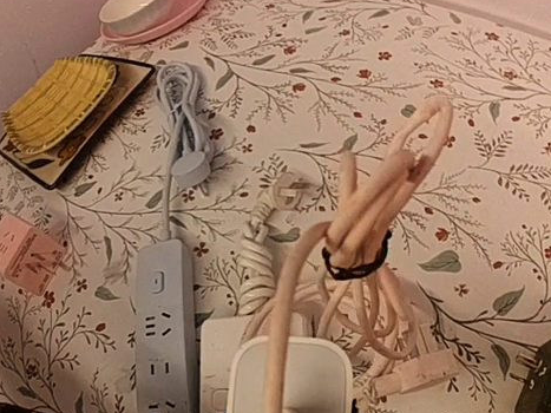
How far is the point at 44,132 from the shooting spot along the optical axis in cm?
47.7

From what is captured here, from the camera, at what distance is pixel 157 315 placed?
295mm

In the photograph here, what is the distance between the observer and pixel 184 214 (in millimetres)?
376

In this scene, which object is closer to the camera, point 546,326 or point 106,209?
point 546,326

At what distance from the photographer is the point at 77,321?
0.34 meters

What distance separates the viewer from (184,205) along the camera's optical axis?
382 millimetres

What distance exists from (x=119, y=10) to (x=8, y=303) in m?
0.44

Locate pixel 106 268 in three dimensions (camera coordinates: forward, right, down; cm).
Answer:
(36.5, -16.4, 5.9)

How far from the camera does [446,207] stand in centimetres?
31.8

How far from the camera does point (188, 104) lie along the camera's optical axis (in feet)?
1.40

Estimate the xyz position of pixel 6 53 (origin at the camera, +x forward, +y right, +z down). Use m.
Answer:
(0.559, -0.466, -0.271)

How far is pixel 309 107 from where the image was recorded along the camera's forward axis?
16.23 inches

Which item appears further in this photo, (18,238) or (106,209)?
(106,209)

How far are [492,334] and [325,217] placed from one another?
167 mm

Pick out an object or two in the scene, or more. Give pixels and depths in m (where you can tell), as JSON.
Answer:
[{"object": "black tie", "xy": [348, 273]}, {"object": "yellow ribbed mat", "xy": [58, 99], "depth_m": 0.520}, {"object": "pink cable", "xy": [375, 218]}, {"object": "grey power strip", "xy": [164, 338], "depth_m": 0.284}, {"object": "white bowl", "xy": [133, 0], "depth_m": 0.543}, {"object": "plug", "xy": [287, 400], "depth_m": 0.081}]

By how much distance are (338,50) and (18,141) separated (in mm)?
427

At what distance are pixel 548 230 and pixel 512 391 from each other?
0.14m

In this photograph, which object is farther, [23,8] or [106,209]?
[23,8]
